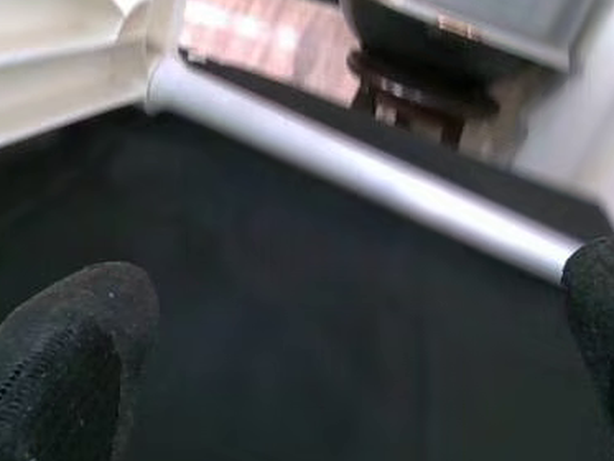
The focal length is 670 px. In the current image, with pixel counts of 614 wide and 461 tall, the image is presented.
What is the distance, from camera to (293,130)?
584mm

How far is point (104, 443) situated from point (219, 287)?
335 millimetres

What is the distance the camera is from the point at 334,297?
0.45 meters

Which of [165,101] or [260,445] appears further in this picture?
[165,101]

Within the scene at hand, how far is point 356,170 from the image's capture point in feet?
1.94

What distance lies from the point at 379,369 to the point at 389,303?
74 millimetres

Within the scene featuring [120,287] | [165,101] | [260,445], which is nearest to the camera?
[120,287]

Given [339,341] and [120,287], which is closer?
[120,287]

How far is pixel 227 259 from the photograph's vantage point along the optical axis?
0.44m

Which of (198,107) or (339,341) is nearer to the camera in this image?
(339,341)

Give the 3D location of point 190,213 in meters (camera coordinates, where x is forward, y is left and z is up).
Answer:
(0.469, 0.082, 0.012)

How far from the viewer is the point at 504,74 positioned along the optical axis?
105.6cm

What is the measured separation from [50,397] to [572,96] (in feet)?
3.37

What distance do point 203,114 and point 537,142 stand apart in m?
0.66

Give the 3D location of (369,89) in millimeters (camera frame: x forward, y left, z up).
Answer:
(1088, -103, 232)

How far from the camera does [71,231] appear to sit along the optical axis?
1.315 feet

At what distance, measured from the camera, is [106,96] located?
1.687ft

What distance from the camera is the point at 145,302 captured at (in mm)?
94

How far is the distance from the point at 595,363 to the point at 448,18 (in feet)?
3.12

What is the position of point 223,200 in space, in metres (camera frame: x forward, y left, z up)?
(0.500, 0.063, 0.023)

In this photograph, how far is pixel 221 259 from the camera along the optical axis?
439mm

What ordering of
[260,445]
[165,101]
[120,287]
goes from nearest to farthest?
[120,287] < [260,445] < [165,101]

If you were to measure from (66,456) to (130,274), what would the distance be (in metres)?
0.03
